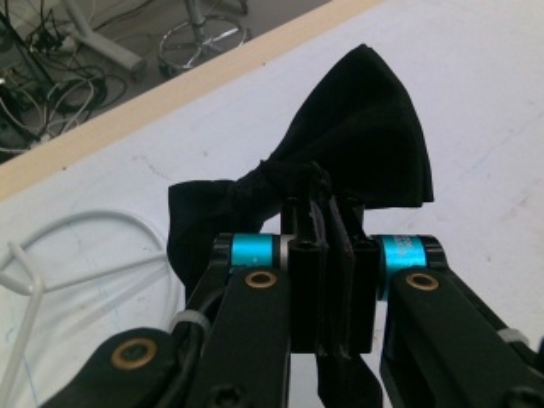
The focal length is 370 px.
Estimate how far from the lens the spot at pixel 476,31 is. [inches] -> Roughly 13.5 in from the viewpoint.
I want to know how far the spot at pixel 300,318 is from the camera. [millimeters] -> About 80 mm.
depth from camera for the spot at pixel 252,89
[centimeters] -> 33.4 cm from the camera.
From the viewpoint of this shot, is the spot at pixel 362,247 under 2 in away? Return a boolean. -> False
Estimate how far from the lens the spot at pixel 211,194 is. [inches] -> The camera is 4.4 in from the spot at pixel 211,194.
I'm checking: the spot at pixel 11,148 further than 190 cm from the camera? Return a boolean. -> False
